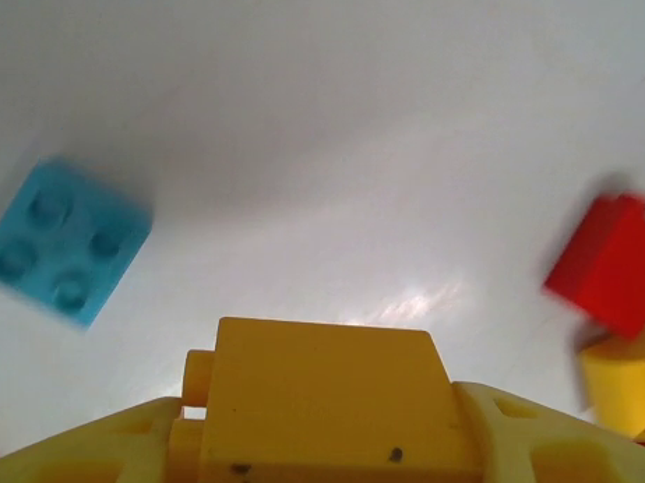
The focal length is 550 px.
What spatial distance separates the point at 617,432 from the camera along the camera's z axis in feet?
0.657

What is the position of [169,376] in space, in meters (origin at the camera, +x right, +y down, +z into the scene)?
(-0.047, 0.041, 0.169)

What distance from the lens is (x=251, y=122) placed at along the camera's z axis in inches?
6.17

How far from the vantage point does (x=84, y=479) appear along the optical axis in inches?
2.70

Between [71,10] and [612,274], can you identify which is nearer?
[71,10]

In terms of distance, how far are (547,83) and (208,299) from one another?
0.418 ft

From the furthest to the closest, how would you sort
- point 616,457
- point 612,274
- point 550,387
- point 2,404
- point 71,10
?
point 550,387
point 612,274
point 2,404
point 71,10
point 616,457

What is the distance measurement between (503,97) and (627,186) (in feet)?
0.193

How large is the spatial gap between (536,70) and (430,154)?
44 mm

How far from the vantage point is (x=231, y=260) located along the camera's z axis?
0.165 metres

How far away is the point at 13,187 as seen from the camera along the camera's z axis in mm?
146

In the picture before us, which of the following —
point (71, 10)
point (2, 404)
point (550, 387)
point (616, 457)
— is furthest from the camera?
point (550, 387)

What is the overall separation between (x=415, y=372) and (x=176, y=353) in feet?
0.326

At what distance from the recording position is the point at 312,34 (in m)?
0.155

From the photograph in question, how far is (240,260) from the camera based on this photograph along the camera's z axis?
16.6cm

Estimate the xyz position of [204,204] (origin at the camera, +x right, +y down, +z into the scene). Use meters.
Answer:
(-0.034, -0.011, 0.159)

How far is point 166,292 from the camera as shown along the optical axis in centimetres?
16.3

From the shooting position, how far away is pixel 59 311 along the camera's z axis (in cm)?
13.6

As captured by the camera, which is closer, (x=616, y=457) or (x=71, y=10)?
(x=616, y=457)

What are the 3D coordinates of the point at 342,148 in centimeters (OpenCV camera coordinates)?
(0.6, -2.8, 16.5)

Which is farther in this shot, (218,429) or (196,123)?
(196,123)

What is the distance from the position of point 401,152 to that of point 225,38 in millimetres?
62
